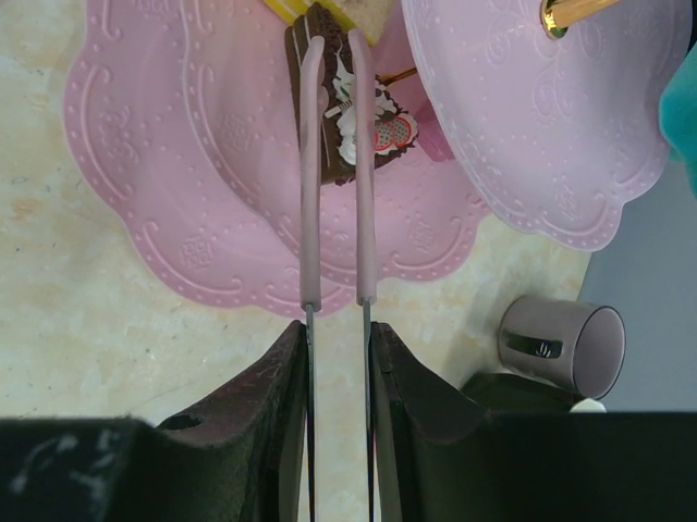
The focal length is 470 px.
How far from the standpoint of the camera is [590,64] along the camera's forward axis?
0.556ft

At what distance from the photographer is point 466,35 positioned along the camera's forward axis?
0.133 meters

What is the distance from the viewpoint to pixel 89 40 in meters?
0.257

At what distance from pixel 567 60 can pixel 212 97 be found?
13.1 cm

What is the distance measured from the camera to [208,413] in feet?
0.251

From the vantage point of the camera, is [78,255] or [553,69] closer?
[553,69]

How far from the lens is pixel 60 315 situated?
0.869 feet

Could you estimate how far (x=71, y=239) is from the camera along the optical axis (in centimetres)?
26.5

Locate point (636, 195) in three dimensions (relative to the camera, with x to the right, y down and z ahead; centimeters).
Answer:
(11.2, -2.6, 18.1)

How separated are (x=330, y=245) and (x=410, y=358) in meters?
0.122

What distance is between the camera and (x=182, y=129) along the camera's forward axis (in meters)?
0.288

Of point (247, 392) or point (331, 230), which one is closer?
point (247, 392)

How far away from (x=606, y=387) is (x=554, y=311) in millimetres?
87

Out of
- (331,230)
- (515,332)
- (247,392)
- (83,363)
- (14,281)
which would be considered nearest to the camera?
(247,392)

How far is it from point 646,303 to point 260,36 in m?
0.553

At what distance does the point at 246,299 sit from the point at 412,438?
267 millimetres

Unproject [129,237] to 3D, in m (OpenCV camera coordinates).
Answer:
(-0.130, -0.014, 0.281)

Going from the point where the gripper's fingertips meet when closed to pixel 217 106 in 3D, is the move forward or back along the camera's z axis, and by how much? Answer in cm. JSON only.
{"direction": "forward", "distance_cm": 3.7}

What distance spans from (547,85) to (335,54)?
3.27 inches

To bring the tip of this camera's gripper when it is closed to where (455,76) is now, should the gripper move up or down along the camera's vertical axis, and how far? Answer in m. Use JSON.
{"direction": "up", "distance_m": 0.073}

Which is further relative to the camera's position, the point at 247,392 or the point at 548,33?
the point at 548,33

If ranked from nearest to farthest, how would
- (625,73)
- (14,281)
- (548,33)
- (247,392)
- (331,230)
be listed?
(247,392)
(548,33)
(625,73)
(331,230)
(14,281)

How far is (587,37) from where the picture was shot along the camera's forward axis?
167 millimetres

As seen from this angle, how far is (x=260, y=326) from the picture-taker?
332 millimetres

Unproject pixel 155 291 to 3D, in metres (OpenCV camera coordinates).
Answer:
(-0.119, 0.019, 0.291)

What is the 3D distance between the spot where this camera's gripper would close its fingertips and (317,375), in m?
0.224

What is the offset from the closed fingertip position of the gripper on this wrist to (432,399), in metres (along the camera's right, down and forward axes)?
(0.017, 0.003, -0.065)
